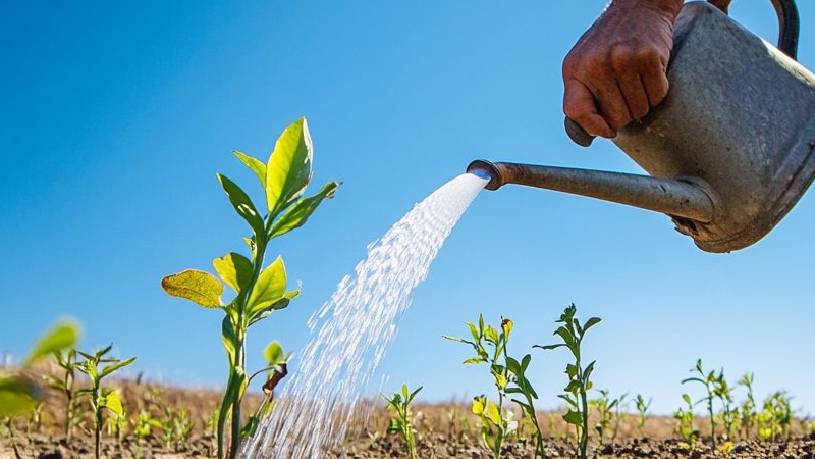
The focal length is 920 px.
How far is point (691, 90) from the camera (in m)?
0.78
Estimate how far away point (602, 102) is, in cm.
78.0
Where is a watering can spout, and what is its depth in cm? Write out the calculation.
Pixel: (609, 187)
Opposite edges: (467, 166), (717, 207)
Size in pixels = sqrt((717 - 467)**2 + (207 - 166)**2) = 253 px
Actual size ~ 20.3 cm
Distance from the camera = focal length * actual size / size in pixels = 920 * 20.3 / 253 = 73.8 cm
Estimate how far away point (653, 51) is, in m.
0.73
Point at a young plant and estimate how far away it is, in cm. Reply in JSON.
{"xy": [252, 285], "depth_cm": 51.6}
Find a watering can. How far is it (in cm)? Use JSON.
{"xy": [715, 132], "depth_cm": 78.8}
